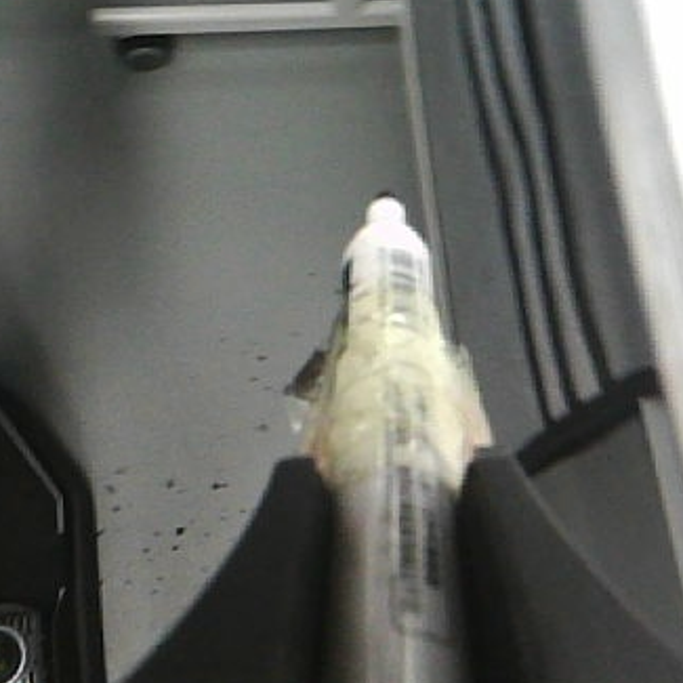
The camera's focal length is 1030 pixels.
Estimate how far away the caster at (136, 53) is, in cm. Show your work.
Physical span ≈ 6.6 cm
Endpoints: (116, 53), (173, 53)
Span in pixels = 173 - 116 = 57 px
Depth = focal length * physical span / span in pixels = 1030 * 6.6 / 57 = 119.3 cm
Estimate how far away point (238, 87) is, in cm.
122.5
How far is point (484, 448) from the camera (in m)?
0.125
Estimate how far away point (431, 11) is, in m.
0.686
